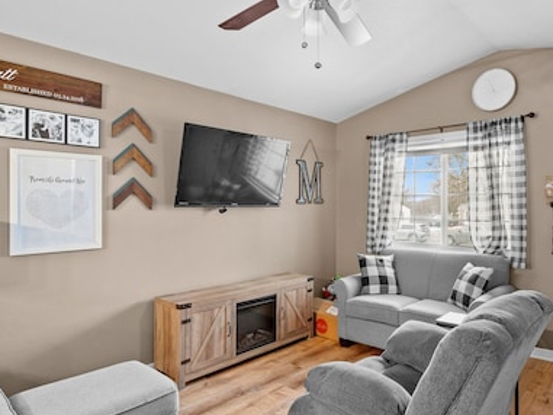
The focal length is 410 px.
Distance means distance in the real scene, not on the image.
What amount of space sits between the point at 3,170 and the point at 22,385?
1.38m

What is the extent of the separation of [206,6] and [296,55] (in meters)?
0.96

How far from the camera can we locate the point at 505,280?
3.40 meters

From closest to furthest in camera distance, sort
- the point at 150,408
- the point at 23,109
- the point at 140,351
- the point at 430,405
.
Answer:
the point at 430,405, the point at 150,408, the point at 23,109, the point at 140,351

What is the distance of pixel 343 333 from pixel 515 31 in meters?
3.07

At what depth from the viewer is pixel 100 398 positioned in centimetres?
222

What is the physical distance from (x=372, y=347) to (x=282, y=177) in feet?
6.20

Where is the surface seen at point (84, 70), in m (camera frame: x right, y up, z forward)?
(-1.33, 0.99, 3.16)

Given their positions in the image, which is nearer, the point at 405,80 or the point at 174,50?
the point at 174,50

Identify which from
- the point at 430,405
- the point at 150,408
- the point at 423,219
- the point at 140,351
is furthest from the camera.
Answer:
the point at 423,219

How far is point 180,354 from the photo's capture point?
128 inches

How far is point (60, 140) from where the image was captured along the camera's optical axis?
121 inches

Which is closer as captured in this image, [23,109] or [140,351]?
[23,109]

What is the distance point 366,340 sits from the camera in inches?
145

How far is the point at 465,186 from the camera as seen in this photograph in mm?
4006

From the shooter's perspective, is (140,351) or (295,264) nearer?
(140,351)

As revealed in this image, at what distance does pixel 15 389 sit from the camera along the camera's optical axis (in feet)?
9.64

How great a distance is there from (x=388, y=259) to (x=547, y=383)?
5.72ft

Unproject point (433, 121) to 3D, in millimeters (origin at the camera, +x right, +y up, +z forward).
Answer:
(1702, 935, 4141)

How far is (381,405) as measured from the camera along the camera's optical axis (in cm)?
156

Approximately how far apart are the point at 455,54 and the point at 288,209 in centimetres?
235

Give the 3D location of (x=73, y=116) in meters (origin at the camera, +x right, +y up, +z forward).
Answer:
(-1.38, 0.64, 3.11)

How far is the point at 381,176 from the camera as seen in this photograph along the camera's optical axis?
14.9 feet
